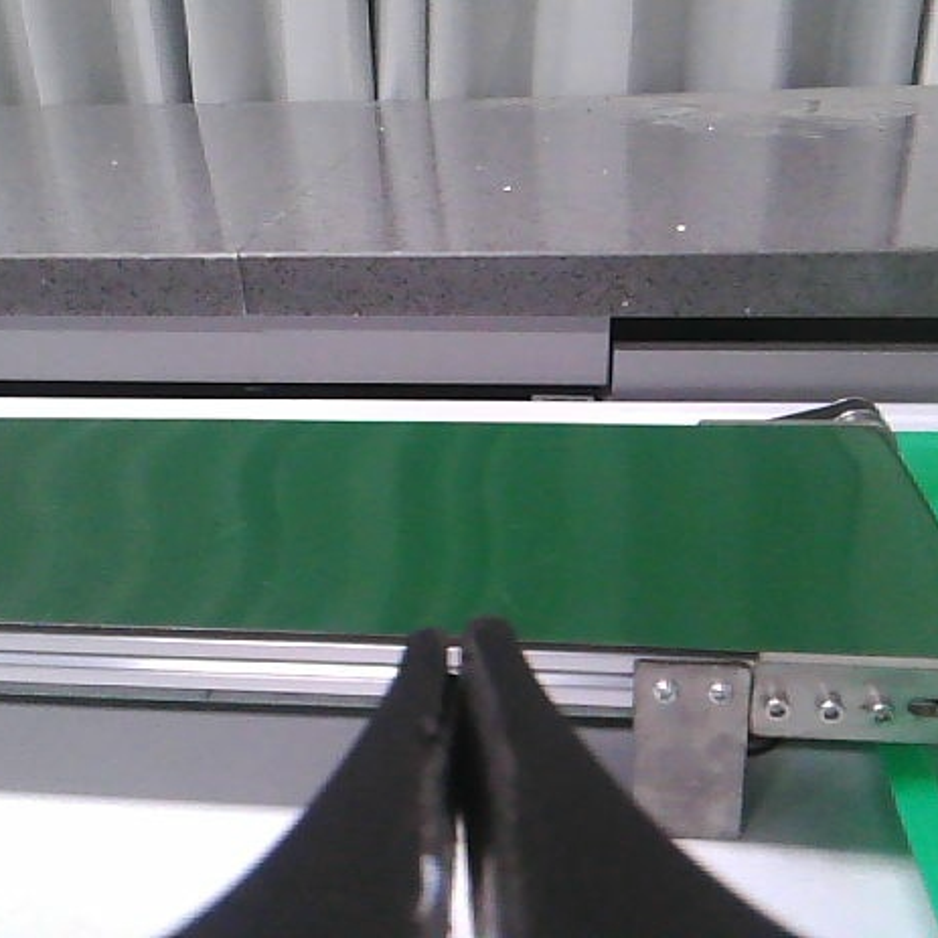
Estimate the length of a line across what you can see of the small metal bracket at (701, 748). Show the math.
Real size: about 3.2 cm
Edges: (637, 748), (746, 748)
Size in the image = 746 - 637 = 109 px
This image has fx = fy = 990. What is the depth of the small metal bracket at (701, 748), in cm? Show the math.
Depth = focal length * real size / size in the image = 990 * 3.2 / 109 = 29.1 cm
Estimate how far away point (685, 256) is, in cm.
55.6
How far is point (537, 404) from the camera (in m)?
0.61
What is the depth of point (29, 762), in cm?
36.4
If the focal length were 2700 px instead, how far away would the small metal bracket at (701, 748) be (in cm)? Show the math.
Depth = focal length * real size / size in the image = 2700 * 3.2 / 109 = 79.3 cm
